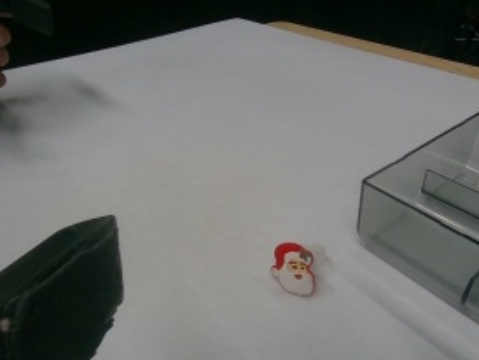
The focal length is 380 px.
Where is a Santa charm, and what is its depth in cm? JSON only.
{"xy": [291, 273], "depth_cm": 18.3}
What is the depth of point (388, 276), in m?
0.19
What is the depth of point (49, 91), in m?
0.42
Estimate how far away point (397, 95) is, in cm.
37.2
